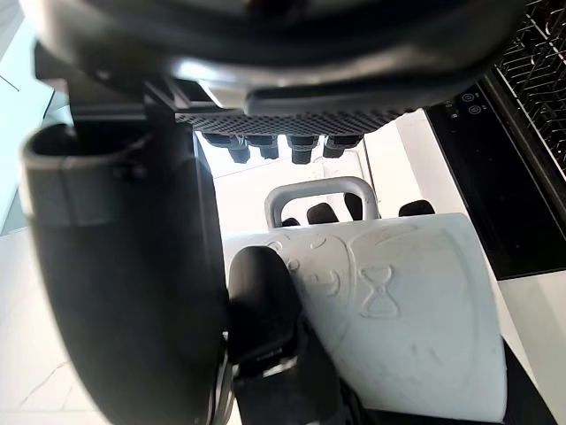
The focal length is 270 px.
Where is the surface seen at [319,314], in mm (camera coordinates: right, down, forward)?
(10, 31, 82)

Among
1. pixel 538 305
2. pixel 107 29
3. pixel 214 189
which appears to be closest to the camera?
pixel 107 29

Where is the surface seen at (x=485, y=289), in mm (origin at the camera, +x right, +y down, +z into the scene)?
(54, 20, 73)

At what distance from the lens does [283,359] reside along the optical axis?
7.1cm

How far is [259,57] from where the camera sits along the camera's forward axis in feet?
0.15

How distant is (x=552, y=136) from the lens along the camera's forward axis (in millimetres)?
350

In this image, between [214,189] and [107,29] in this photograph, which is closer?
[107,29]

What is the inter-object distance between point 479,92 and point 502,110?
43mm

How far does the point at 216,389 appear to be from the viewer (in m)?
0.07

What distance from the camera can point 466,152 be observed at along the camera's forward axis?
36.3 centimetres

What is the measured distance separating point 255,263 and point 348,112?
5.2 centimetres

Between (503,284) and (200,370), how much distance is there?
34.2cm

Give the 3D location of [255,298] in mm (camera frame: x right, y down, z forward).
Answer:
(-10, 25, 80)

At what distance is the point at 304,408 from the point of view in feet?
0.23

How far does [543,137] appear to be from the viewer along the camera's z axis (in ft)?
1.16

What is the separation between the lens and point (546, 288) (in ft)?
0.91

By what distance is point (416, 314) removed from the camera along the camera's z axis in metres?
0.07

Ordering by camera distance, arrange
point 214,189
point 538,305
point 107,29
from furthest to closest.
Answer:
point 538,305 → point 214,189 → point 107,29

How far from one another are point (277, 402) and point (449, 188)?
32.5cm

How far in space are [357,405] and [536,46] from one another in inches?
22.98

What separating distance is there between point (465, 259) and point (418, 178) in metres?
0.29

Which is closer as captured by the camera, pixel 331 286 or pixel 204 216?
pixel 204 216

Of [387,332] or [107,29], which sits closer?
[107,29]
